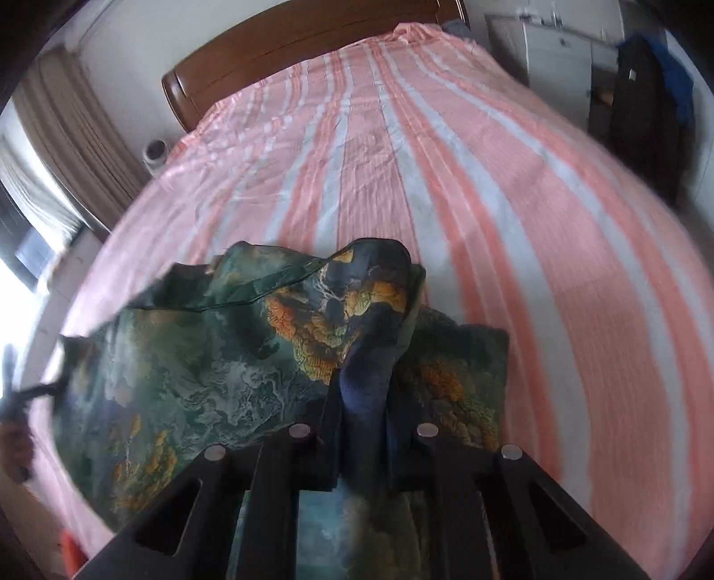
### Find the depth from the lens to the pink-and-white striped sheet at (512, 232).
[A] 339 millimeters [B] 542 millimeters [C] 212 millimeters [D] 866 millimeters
C

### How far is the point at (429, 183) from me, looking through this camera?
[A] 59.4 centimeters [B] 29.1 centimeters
B

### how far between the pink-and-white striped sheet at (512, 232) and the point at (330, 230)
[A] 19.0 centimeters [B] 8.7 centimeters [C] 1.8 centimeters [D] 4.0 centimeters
A

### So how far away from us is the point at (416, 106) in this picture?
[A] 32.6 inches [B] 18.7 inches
B

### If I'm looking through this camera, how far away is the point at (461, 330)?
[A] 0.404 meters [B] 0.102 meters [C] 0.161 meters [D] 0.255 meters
C

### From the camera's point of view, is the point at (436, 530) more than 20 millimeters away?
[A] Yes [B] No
A

